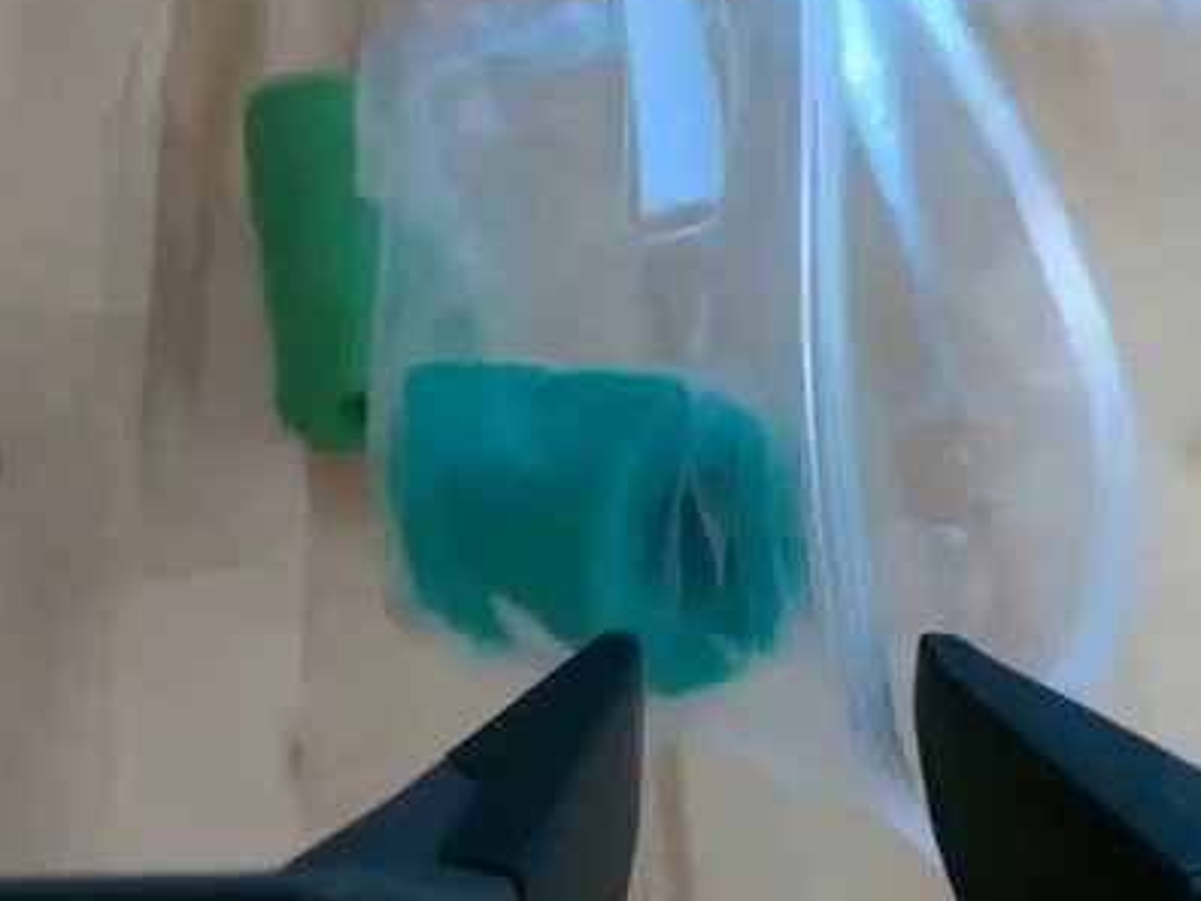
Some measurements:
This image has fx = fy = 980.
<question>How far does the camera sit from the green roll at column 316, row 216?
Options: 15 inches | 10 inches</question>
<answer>10 inches</answer>
